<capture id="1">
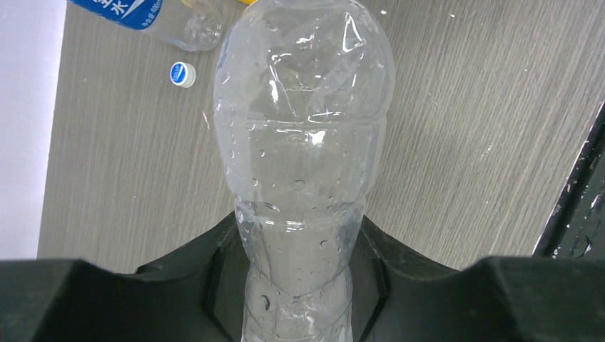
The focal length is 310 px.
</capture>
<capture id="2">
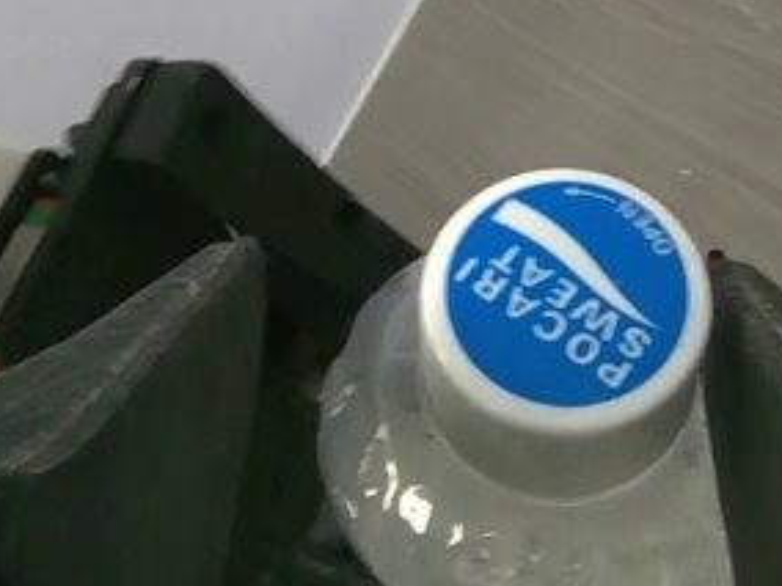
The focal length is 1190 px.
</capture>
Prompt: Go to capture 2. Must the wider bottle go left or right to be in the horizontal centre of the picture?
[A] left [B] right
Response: [A] left

